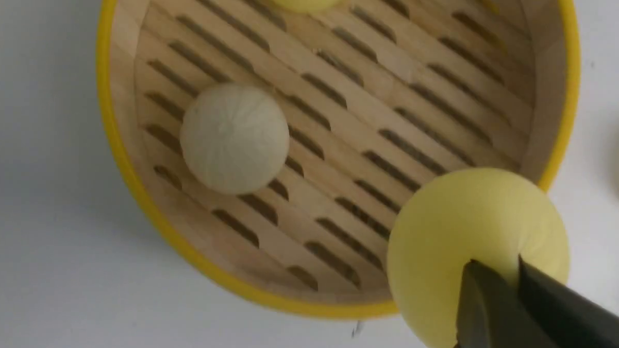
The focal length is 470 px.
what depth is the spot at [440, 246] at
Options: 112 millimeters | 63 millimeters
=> 112 millimeters
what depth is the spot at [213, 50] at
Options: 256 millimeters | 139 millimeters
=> 256 millimeters
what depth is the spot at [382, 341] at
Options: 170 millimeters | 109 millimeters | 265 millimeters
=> 265 millimeters
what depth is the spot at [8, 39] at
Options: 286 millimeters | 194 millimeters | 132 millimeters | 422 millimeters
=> 286 millimeters
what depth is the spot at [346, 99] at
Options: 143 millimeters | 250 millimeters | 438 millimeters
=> 250 millimeters
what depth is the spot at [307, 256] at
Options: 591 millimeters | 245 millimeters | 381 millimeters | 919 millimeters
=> 245 millimeters
